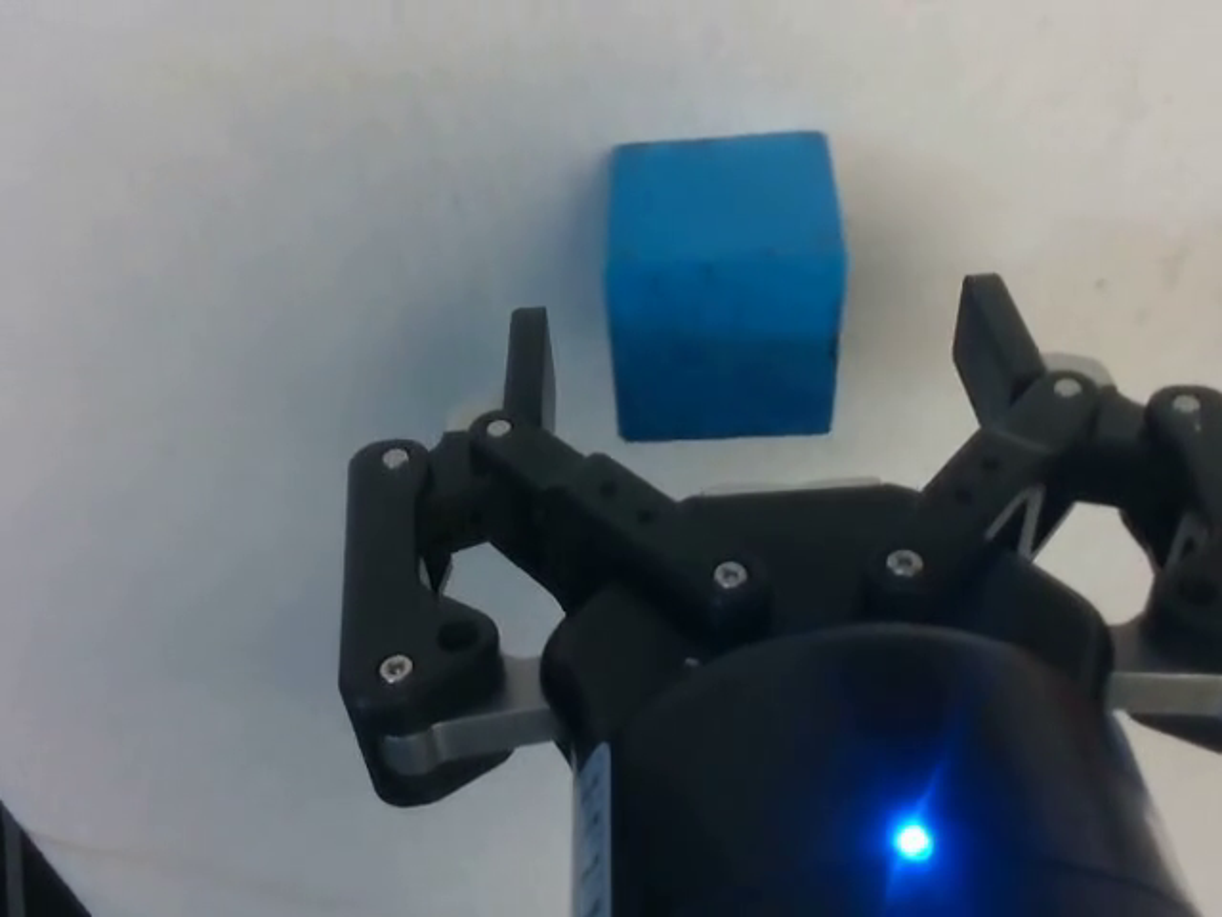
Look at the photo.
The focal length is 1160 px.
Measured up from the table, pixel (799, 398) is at 5.4 centimetres.
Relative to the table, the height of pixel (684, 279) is 5.2 centimetres.
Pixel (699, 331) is 5.3 centimetres above the table.
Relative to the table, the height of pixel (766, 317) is 5.3 centimetres.
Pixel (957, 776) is 19.2 centimetres above the table.
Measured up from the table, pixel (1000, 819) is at 19.6 centimetres.
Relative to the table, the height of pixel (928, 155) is 0.0 centimetres.
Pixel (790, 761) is 19.0 centimetres above the table.
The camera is 25.3 centimetres above the table.
